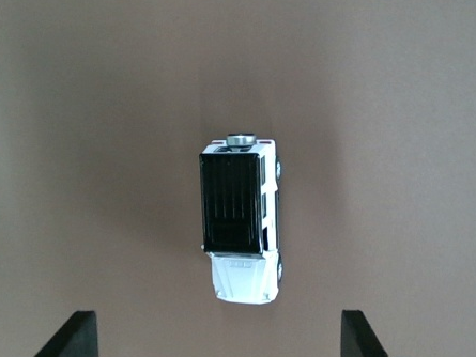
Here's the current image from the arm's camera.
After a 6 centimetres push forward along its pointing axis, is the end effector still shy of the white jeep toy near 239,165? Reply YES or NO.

YES

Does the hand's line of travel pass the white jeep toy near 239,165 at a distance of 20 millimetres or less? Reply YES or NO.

NO

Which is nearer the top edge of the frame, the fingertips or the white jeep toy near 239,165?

the white jeep toy near 239,165

